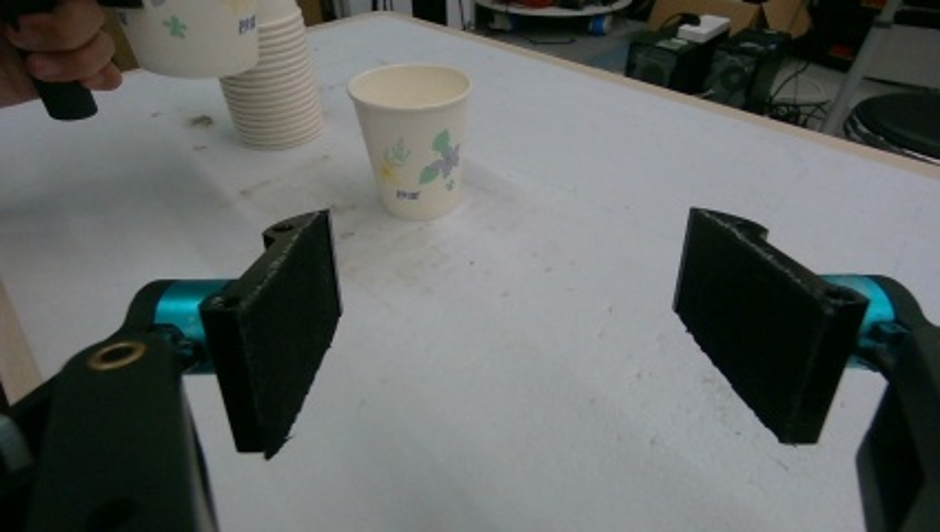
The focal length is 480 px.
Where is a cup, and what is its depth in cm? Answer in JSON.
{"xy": [422, 107], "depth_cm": 25.7}
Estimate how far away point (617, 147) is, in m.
0.389
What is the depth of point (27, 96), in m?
0.270
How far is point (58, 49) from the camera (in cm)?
24.9
